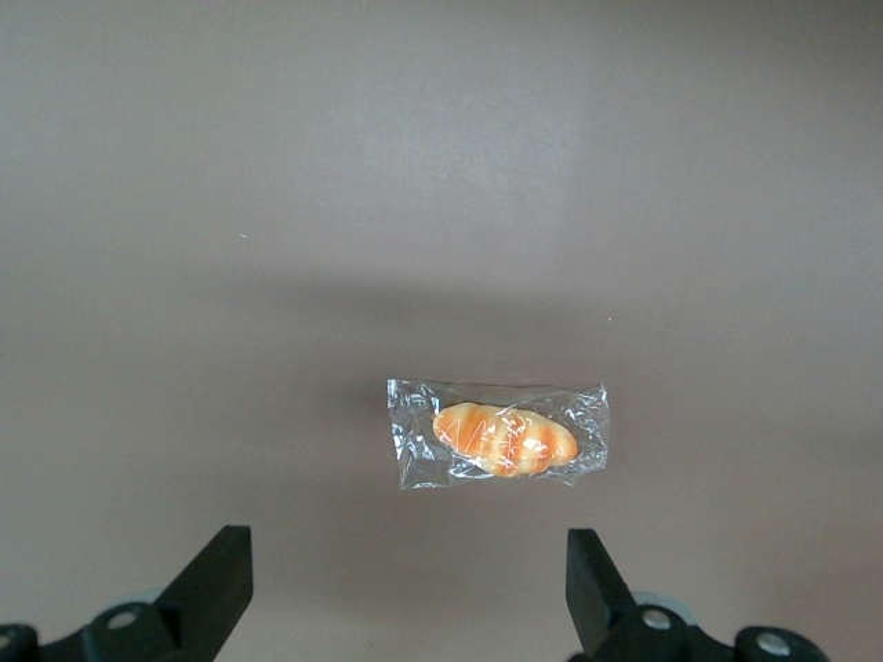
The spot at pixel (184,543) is 0 inches above the table.
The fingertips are 13 inches off the table.
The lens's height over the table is 18 inches.
